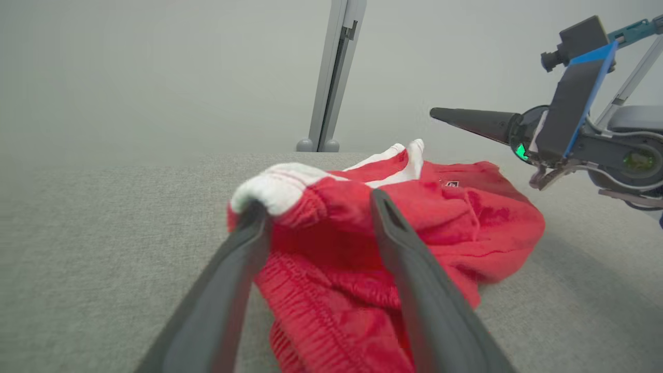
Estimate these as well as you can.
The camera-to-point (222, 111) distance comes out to 518mm.
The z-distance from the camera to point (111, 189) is 199mm.
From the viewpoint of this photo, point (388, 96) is 618mm away.
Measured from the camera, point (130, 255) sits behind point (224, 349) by 94mm.
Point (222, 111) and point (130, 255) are 423mm apart.
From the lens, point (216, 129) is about 536mm away.
